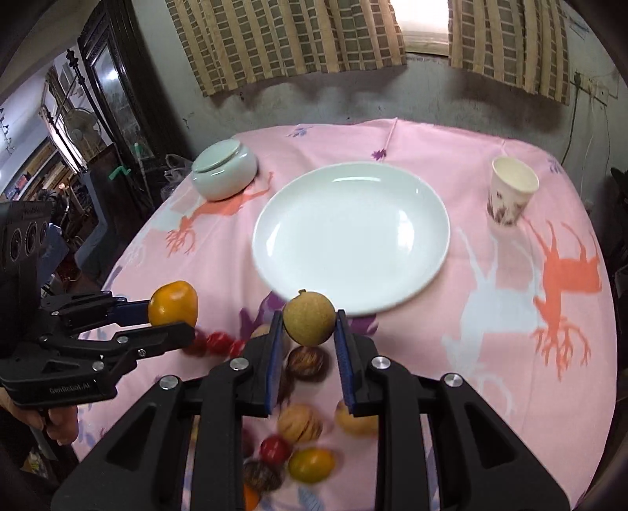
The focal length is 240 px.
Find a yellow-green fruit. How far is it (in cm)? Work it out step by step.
Position in the image: (308, 315)
Endpoints: (290, 299), (328, 337)
Apparent size = sqrt((328 - 290)^2 + (337 - 299)^2) = 54 px
True size: about 2.5 cm
Depth = focal length * true size / apparent size = 240 * 2.5 / 54 = 11.1 cm
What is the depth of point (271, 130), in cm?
58.1
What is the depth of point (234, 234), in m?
0.370
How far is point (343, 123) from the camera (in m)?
0.939
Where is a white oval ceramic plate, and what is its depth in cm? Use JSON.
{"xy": [360, 235], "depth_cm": 31.4}
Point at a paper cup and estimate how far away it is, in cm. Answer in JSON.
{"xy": [515, 197], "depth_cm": 21.0}
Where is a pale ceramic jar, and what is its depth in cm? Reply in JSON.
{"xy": [225, 167], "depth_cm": 40.5}
